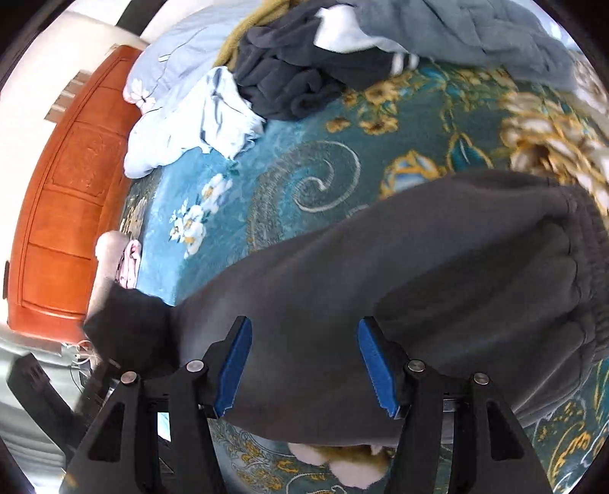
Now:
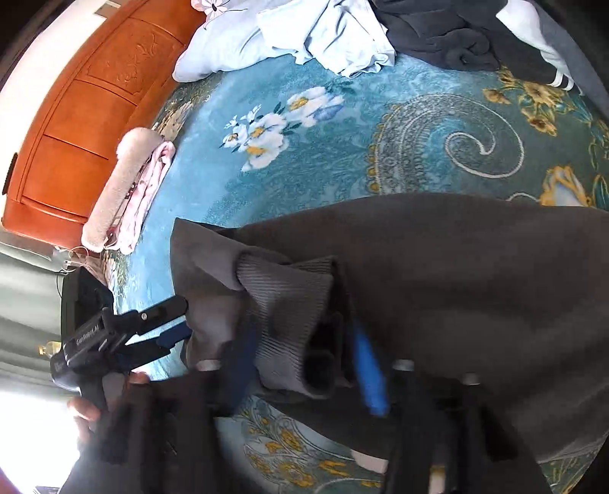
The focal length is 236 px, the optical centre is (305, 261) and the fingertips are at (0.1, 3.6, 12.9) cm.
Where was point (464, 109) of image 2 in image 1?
[308, 154]
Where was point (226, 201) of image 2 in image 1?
[179, 284]
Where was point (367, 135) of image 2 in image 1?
[246, 210]
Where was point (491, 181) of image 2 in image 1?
[329, 211]
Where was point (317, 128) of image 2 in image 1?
[219, 213]
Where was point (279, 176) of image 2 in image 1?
[204, 257]
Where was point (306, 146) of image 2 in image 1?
[215, 230]
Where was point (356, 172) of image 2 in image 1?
[242, 242]
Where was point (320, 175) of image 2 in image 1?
[224, 251]
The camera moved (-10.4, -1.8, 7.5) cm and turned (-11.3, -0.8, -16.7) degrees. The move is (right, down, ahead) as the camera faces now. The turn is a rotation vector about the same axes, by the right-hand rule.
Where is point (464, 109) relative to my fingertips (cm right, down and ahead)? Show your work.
Same point in image 1: (308, 154)
Lens distortion: too large to triangulate
Estimated depth ≈ 15.3 cm
Right of the camera ≈ 15.5 cm
Down from the camera ≈ -14.9 cm
Offset = (right, down, depth) - fingertips = (15.5, -14.9, 15.3) - (0.1, 3.6, 12.9) = (15.4, -18.5, 2.4) cm
If I closed now, would that point be between the fingertips? no
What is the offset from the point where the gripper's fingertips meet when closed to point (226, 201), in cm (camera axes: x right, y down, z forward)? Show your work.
Same point in image 1: (179, 284)
Lens distortion: too large to triangulate
Estimated depth ≈ 30.2 cm
Right of the camera ≈ -10.8 cm
Down from the camera ≈ -8.2 cm
Offset = (right, down, depth) - fingertips = (-10.8, -8.2, 30.2) - (0.1, 3.6, 12.9) = (-10.9, -11.8, 17.3) cm
If I closed now, would that point be between the fingertips? no
